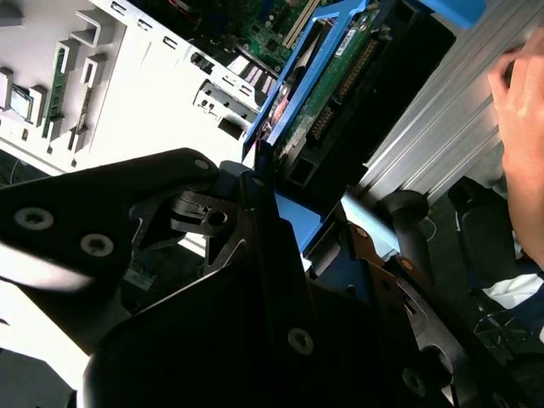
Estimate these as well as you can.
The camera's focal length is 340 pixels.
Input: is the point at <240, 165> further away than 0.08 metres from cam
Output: Yes.
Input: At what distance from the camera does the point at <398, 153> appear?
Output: 0.476 metres.
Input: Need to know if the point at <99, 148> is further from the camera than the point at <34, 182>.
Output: Yes.
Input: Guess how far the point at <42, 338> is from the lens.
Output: 0.066 metres.
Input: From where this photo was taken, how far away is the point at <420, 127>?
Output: 0.454 metres.
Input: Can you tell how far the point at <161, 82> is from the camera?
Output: 0.450 metres.
